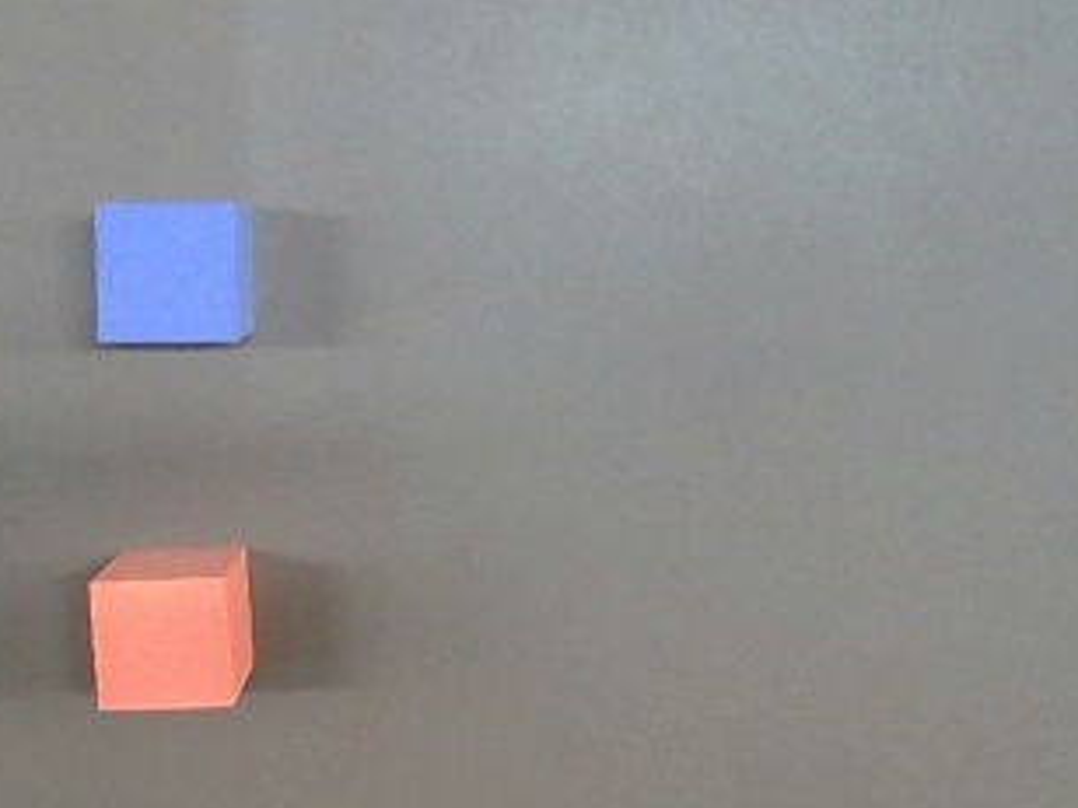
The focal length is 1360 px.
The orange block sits 60.6 cm from the camera.
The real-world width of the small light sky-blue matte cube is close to 6.7 cm.
